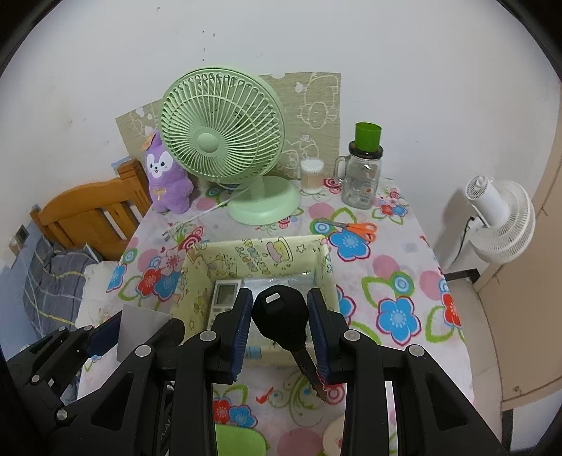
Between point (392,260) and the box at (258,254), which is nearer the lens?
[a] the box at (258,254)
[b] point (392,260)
[a]
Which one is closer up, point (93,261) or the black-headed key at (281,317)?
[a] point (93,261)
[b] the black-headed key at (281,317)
[b]
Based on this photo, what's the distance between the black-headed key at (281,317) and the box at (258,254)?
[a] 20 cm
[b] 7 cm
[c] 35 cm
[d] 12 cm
[a]
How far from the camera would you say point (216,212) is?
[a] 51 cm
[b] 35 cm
[a]
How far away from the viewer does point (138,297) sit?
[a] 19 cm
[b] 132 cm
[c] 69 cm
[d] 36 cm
[d]
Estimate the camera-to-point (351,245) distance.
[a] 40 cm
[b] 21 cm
[a]
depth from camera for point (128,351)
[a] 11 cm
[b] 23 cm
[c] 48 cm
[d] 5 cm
[a]
